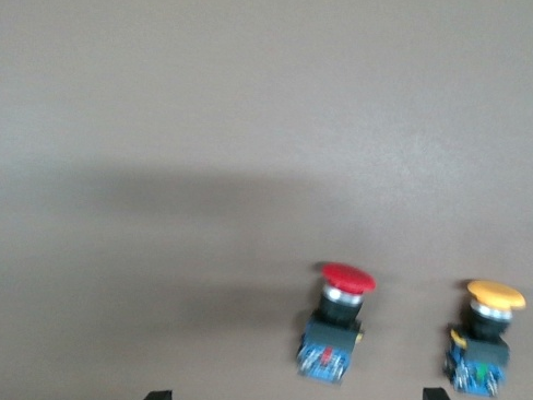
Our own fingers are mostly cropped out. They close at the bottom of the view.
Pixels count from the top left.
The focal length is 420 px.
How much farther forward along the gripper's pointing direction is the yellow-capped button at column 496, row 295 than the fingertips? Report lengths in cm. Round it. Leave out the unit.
12
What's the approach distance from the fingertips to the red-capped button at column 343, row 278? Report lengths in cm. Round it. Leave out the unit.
12
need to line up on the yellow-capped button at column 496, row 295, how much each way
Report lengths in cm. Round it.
right: 13 and up: 1
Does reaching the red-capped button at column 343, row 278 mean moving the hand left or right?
right
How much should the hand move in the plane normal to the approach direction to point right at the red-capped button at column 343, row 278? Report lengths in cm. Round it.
right: 2 and up: 2
